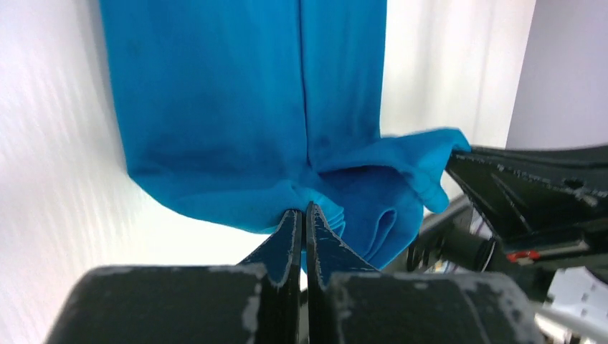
Question: please estimate depth for the blue t-shirt at column 236, row 107
I need it in centimetres. No need to be exact.
Answer: 21

Question: How much larger is the depth of pixel column 327, row 144 than that of pixel column 173, row 103, in centimetres? No need to be exact.
Answer: 8

Question: Between pixel column 41, row 180 and pixel column 222, row 71, which is nearer the lens?
Answer: pixel column 41, row 180

Question: If I'm looking through this camera, how far away is pixel column 259, row 68, in centimetres? No need to be exact.
Answer: 21

Question: how far away is pixel column 33, row 229 from the camera in this shot
I need it in centimetres. No need to be exact.
Answer: 16

Question: How far back from the lens is pixel column 36, row 236, in centimetres? No need to be exact.
Answer: 16

